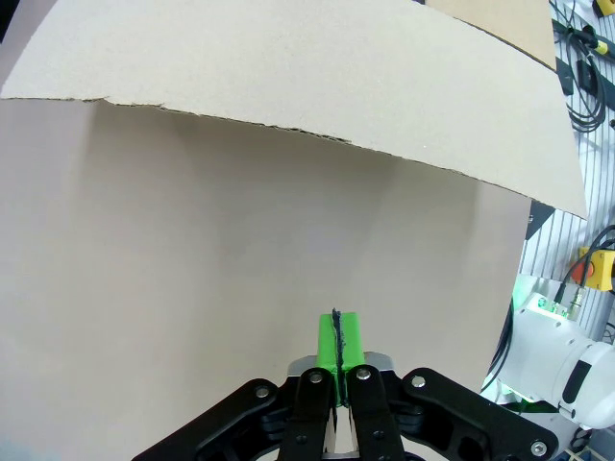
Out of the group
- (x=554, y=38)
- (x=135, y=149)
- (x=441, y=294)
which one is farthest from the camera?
(x=554, y=38)

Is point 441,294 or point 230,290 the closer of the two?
point 230,290

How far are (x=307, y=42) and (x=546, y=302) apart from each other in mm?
556

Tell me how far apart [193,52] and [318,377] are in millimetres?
143

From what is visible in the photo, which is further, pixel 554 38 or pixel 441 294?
pixel 554 38

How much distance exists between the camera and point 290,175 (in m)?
0.282

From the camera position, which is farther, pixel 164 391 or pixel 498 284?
pixel 498 284

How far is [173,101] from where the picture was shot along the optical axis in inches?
5.09

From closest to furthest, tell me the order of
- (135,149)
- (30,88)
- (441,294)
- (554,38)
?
(30,88), (135,149), (441,294), (554,38)

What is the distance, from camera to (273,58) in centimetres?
14.4

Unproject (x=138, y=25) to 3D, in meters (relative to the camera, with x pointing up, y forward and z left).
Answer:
(0.103, 0.135, 0.083)

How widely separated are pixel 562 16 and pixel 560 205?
0.658 metres

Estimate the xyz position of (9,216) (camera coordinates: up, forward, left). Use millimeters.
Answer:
(17, 242, 280)

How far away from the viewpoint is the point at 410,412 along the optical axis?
3.72 inches

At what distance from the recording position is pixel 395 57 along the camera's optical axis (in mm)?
159

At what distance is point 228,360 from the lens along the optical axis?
29.0 cm

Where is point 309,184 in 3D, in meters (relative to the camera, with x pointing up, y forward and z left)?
(0.041, 0.285, -0.003)

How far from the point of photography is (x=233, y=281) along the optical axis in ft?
0.930

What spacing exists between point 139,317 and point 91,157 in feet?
0.474

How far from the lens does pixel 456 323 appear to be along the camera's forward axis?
1.063 feet

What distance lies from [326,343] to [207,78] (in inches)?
4.70

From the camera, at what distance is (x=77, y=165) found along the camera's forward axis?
9.87 inches

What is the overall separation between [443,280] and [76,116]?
371mm
